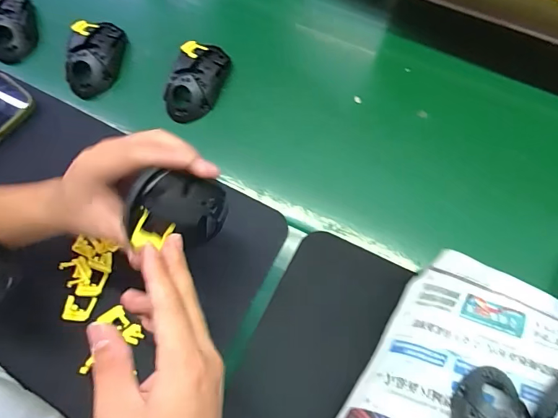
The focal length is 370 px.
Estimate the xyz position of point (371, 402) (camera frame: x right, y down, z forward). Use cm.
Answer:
(9.1, 18.8, 35.7)

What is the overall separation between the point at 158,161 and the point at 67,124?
31.8 cm

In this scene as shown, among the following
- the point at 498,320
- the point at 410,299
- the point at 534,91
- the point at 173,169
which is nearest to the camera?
the point at 173,169

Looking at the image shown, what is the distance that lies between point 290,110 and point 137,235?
310 millimetres

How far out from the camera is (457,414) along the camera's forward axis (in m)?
0.35

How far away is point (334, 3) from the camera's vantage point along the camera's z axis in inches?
21.24

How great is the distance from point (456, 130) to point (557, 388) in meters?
0.31

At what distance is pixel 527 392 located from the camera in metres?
0.35

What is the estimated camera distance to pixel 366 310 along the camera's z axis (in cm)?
37.9

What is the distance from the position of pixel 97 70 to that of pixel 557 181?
0.61 meters

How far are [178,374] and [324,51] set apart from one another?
0.45 meters

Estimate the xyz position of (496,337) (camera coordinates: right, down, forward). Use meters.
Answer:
(0.223, 0.131, 0.366)

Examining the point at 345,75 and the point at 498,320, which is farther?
the point at 345,75

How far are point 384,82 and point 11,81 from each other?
0.49 meters

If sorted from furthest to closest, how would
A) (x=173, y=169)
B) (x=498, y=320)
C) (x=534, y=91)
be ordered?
1. (x=534, y=91)
2. (x=498, y=320)
3. (x=173, y=169)

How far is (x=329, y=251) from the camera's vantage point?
0.41m

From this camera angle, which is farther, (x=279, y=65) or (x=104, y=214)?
(x=279, y=65)

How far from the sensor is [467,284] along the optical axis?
364 mm

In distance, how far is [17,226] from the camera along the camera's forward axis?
12.89 inches

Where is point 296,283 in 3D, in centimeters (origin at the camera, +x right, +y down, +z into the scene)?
(2.0, 8.1, 40.5)

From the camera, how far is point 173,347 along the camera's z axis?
22.7 cm

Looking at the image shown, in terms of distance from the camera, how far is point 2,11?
1.720 feet

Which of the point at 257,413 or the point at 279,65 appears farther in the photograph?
the point at 279,65
